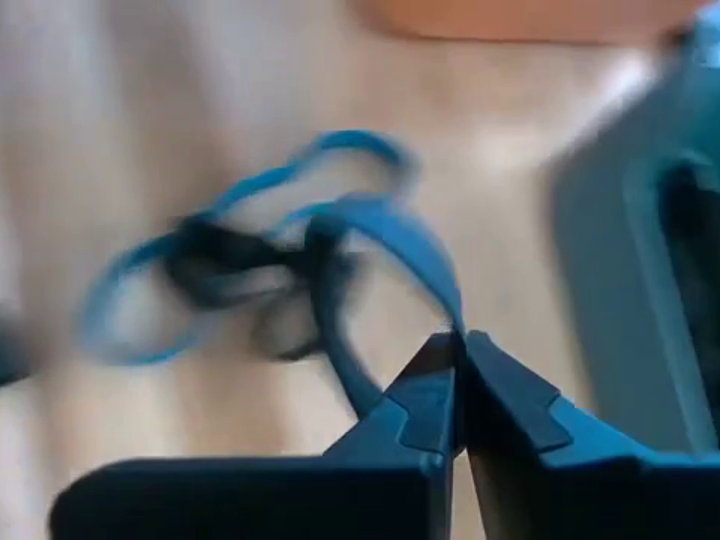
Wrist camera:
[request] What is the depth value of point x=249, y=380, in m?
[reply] The camera is 0.208 meters from point x=249, y=380.
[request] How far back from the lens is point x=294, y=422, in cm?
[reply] Approximately 21.0 centimeters.
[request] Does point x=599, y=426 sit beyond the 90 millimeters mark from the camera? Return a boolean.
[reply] false
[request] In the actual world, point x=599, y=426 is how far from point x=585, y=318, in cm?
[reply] It comes to 20.8 centimeters.
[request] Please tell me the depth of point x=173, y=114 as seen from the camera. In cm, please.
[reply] Somewhere near 21.8 centimeters.
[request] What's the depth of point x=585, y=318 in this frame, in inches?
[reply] Depth: 9.8 inches.
